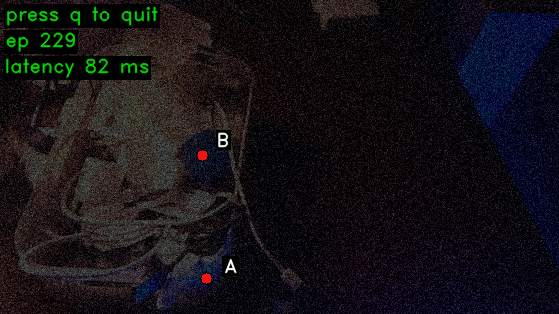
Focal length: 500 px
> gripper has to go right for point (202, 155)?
no
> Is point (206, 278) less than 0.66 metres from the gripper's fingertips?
yes
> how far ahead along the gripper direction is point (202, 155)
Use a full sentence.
Only counting the approach direction, point (202, 155) is forward of the fingertip plane by 0.291 metres.
